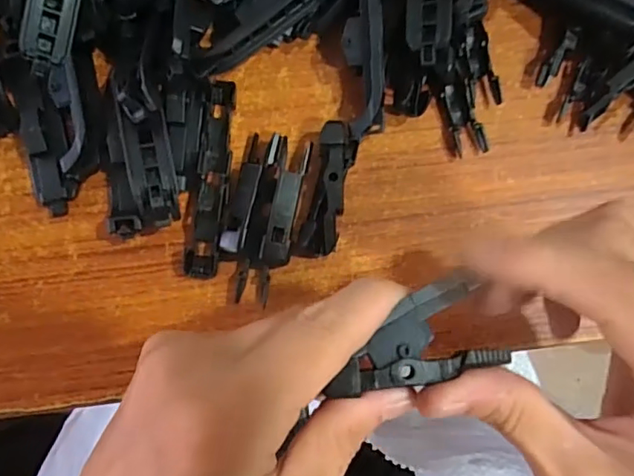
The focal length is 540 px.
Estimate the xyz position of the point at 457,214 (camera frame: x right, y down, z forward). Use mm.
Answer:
(63, -11, 244)

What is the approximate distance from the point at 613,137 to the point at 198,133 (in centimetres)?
19.1

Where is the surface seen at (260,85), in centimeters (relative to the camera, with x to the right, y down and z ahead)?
(-2.6, -7.1, 25.1)

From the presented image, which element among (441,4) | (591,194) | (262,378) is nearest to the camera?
(262,378)

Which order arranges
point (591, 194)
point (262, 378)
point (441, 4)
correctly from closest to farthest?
1. point (262, 378)
2. point (441, 4)
3. point (591, 194)

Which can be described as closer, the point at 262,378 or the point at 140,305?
the point at 262,378

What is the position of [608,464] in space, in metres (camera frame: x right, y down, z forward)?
(0.080, 0.062, 0.149)

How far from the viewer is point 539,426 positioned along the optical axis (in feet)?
0.505

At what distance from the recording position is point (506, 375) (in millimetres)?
153

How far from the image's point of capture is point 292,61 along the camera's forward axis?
0.253 metres

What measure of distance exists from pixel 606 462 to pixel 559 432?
1.4cm

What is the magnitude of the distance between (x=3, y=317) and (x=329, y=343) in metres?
0.168

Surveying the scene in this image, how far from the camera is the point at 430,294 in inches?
6.25

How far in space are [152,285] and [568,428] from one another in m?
0.170

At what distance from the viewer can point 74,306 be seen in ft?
0.772

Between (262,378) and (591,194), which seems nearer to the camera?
(262,378)

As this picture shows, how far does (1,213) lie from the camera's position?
0.240m

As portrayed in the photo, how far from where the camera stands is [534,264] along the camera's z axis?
0.444ft

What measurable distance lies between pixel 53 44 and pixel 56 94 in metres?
0.023

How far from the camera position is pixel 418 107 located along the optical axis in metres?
0.240

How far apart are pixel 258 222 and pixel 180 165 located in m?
0.043

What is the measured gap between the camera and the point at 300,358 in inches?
5.26

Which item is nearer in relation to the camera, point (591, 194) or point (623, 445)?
point (623, 445)
